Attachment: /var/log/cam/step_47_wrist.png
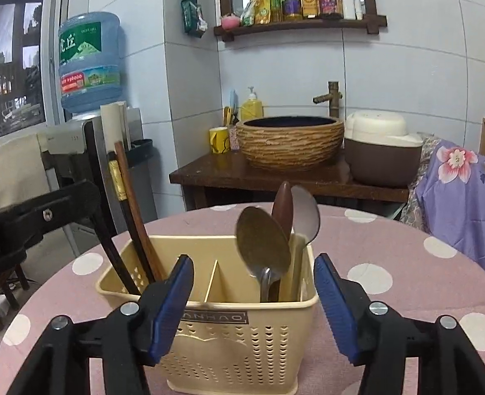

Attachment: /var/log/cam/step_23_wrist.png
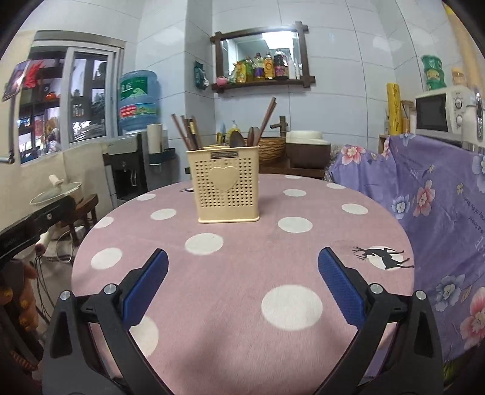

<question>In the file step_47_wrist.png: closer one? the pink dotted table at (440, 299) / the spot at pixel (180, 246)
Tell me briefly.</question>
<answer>The spot at pixel (180, 246), I think.</answer>
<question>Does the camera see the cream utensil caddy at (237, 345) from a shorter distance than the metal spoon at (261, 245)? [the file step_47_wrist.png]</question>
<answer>Yes.</answer>
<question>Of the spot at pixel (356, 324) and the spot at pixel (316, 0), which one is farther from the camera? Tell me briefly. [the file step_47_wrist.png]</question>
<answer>Farther: the spot at pixel (316, 0)</answer>
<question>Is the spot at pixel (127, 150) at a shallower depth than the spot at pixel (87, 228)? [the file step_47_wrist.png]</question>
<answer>Yes.</answer>
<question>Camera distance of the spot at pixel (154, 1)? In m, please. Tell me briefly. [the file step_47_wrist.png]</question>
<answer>About 0.696 meters.</answer>
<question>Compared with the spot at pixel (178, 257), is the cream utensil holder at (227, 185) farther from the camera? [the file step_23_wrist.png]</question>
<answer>Yes.</answer>
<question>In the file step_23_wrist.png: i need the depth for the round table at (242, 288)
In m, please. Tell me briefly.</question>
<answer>Depth: 0.216 meters.</answer>
